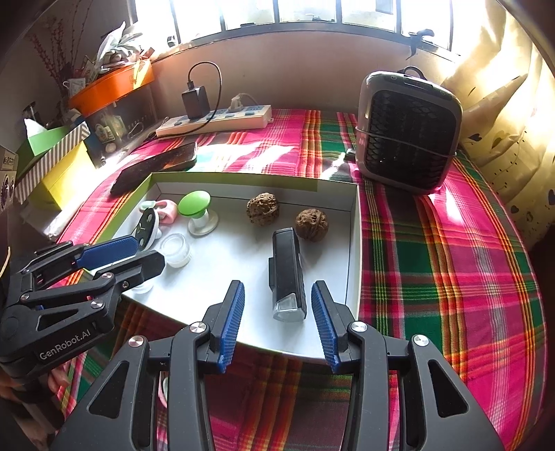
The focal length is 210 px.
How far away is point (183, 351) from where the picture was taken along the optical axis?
0.063m

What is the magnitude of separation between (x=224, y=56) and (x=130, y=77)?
0.246m

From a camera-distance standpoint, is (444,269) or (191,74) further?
(191,74)

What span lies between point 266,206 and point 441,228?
191 mm

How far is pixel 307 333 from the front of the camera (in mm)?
136

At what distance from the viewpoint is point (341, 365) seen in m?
0.065

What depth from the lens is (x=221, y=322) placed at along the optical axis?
0.082 meters

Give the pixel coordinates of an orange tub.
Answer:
[111, 85]

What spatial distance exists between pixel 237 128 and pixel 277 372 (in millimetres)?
384

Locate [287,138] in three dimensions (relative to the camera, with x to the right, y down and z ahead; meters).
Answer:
(0.019, -0.154, 0.325)

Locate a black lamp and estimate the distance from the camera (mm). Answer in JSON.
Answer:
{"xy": [287, 273], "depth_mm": 138}

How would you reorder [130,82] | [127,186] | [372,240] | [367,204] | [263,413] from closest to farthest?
[263,413], [372,240], [367,204], [127,186], [130,82]

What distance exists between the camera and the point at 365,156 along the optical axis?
21.3 cm

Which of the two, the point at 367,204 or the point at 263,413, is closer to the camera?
the point at 263,413

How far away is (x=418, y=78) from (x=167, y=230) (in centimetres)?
31.2

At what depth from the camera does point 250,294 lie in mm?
160

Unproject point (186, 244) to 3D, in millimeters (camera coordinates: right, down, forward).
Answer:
(-79, 10, 176)

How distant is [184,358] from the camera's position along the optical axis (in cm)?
6.0

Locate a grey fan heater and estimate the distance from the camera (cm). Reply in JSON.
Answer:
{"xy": [406, 132], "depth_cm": 16.8}

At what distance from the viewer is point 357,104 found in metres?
0.409
